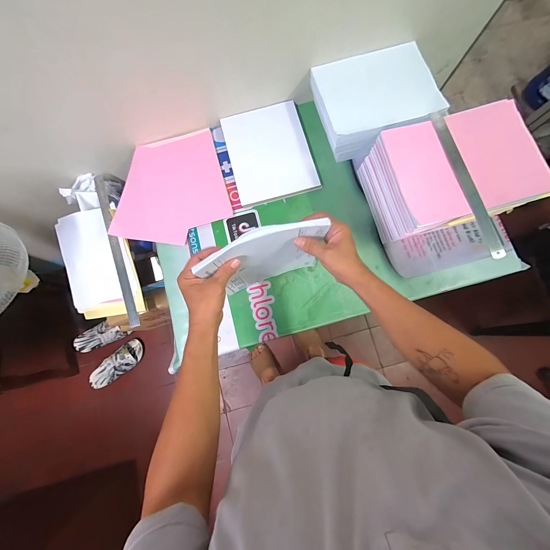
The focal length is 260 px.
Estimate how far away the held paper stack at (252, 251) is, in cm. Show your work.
Edges: (192, 273), (330, 224)
Real size across the line of sight: about 29.1 cm
Size in pixels = sqrt((330 - 192)^2 + (273 - 224)^2) = 146 px
Depth = focal length * real size / size in pixels = 260 * 29.1 / 146 = 51.8 cm
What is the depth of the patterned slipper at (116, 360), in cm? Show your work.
Edges: (90, 386), (143, 345)
Real size across the line of sight: about 33.5 cm
Size in pixels = sqrt((143 - 90)^2 + (386 - 345)^2) = 67 px
Depth = focal length * real size / size in pixels = 260 * 33.5 / 67 = 130.0 cm
